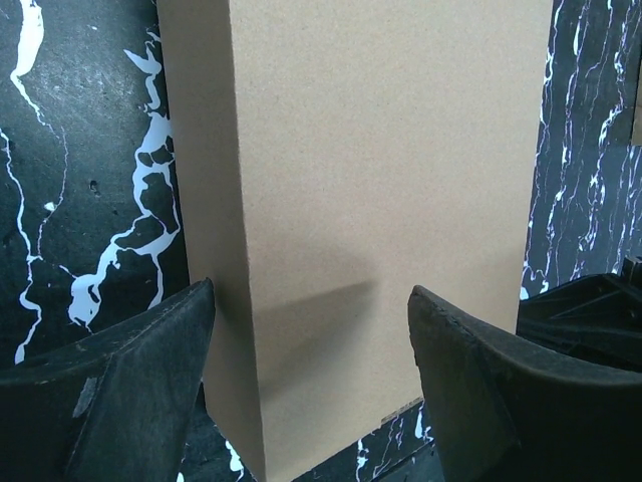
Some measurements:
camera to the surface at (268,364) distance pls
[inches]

About 5.3 inches.

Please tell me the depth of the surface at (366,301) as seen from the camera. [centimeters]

About 15.6 centimeters.

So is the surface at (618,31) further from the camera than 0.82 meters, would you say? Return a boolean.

False

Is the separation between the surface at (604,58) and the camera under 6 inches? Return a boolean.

False

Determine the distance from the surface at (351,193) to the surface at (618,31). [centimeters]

About 43.5 centimeters.

